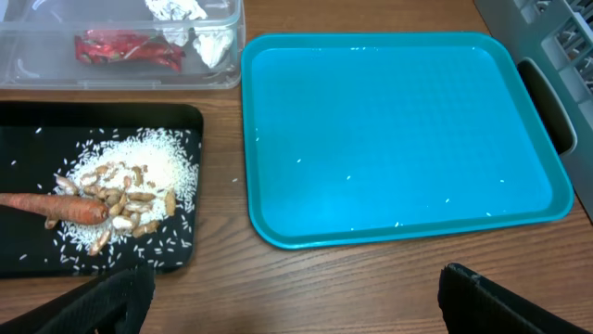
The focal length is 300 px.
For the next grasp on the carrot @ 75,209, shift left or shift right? left
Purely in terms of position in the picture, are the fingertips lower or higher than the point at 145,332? higher
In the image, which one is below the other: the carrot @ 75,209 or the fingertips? the fingertips
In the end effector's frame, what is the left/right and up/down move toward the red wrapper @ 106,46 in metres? left by 0.214 metres; up by 0.047 metres
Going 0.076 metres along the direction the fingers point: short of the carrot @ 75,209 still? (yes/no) yes
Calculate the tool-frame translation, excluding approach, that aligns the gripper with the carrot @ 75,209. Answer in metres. left by 0.223 metres; down by 0.097 metres
